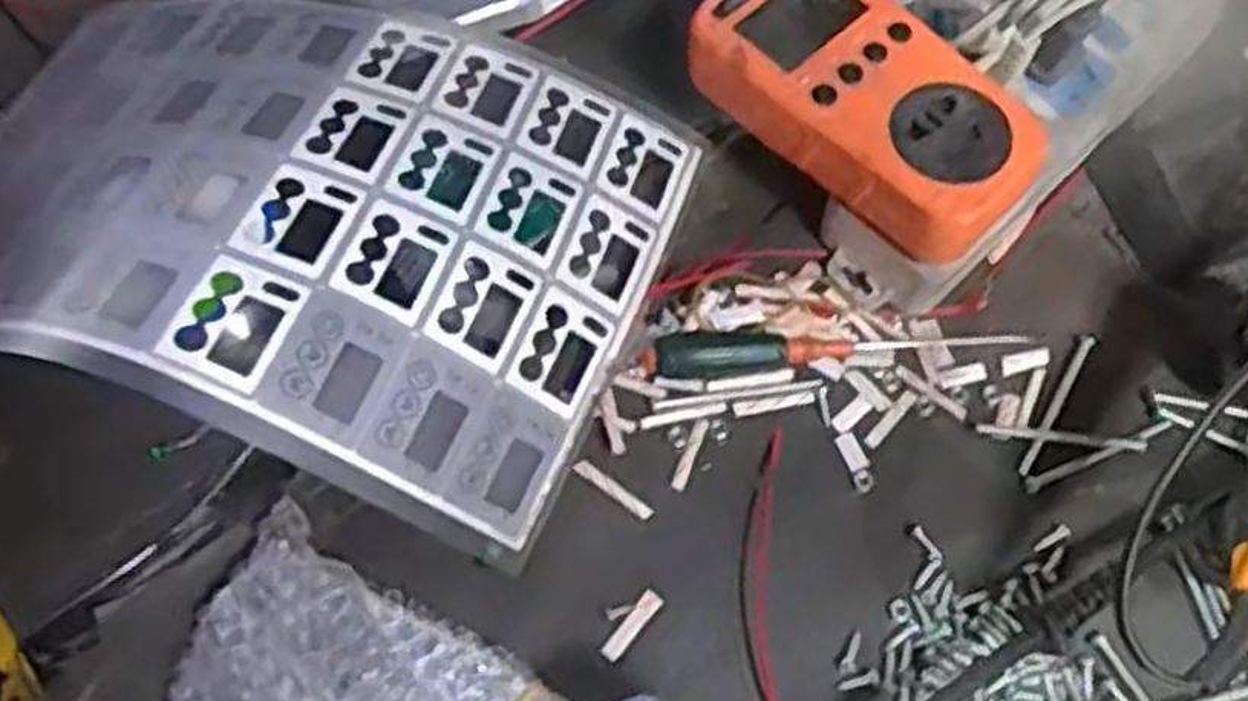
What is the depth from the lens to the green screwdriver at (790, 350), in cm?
41.4
